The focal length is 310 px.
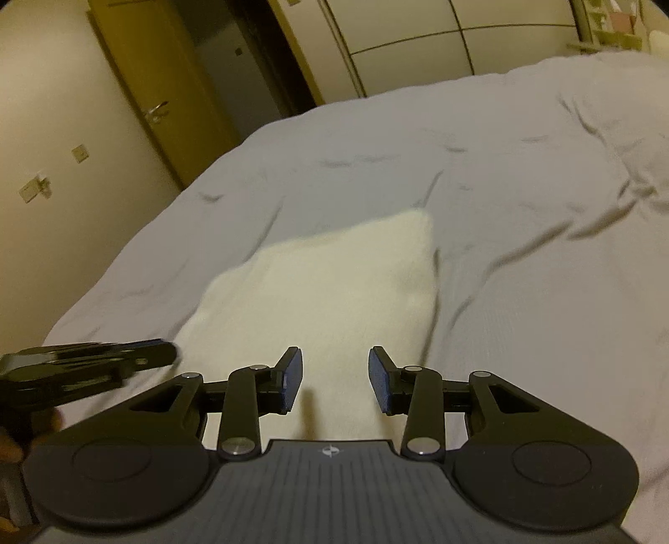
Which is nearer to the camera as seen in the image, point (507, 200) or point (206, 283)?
point (507, 200)

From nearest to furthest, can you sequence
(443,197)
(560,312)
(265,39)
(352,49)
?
1. (560,312)
2. (443,197)
3. (352,49)
4. (265,39)

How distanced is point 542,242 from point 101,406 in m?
0.548

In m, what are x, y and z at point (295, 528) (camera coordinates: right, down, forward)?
(-0.006, 0.037, 0.037)

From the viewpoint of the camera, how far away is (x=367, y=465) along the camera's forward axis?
0.053 meters

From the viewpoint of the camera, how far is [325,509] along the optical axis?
4.2cm

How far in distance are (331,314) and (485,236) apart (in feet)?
0.621

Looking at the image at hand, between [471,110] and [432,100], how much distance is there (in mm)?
182

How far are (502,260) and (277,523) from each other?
282mm

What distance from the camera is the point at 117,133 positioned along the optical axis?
4.257 feet

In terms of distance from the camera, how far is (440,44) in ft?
4.753

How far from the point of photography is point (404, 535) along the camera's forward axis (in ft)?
0.116

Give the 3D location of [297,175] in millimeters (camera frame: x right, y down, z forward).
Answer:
(-78, -223, 598)

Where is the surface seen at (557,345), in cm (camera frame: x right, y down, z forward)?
(14.9, 4.0, 17.0)

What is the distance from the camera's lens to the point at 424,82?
5.472 feet

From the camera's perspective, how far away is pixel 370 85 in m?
1.779

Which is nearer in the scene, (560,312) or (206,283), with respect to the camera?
(560,312)

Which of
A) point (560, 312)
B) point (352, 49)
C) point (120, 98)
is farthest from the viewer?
point (352, 49)

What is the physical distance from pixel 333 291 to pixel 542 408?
0.607 ft

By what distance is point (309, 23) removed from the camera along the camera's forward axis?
1.486 m

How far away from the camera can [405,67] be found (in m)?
1.631

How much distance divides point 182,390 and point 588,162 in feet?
1.751

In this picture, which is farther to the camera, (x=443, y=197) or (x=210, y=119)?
(x=210, y=119)
